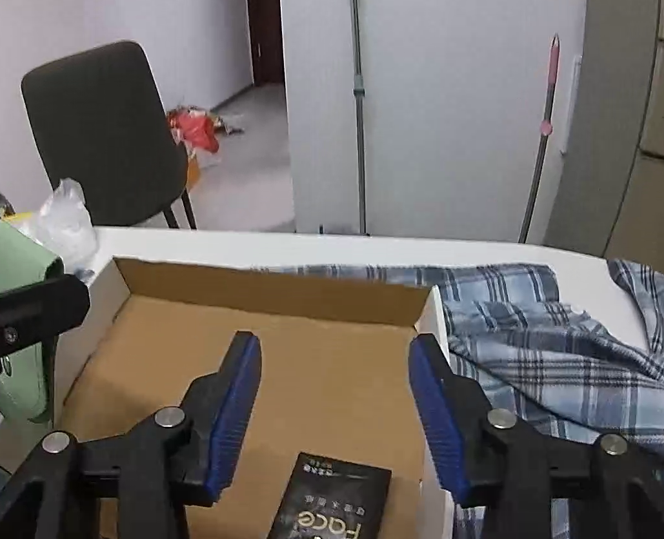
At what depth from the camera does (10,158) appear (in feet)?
4.23

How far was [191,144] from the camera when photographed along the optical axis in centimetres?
217.5

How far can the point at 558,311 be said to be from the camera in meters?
0.28

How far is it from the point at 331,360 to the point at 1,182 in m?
1.82

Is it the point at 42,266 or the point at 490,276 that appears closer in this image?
the point at 42,266

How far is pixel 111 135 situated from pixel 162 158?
184mm

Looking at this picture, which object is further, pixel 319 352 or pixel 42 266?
pixel 319 352

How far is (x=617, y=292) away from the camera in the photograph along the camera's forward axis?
299 mm

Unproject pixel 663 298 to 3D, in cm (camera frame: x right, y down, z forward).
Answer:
(29.4, 3.2, 26.1)

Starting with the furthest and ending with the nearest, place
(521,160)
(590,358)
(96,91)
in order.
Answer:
(521,160) > (96,91) > (590,358)

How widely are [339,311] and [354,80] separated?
41.67 inches

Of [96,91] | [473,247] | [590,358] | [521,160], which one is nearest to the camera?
[590,358]

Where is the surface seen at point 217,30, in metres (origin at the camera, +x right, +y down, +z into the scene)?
(-0.990, -2.040, 2.861)

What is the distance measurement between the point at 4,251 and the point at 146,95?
0.92 m

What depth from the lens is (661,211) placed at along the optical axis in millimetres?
686

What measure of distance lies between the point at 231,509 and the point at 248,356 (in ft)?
0.42

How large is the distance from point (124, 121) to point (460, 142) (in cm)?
100.4

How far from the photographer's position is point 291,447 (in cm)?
20.7

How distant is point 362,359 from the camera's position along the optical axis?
25.3 centimetres

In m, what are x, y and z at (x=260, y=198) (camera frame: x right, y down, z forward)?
(-0.368, -0.364, 1.994)

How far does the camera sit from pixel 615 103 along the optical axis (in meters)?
0.73

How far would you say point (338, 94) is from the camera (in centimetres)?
118.3
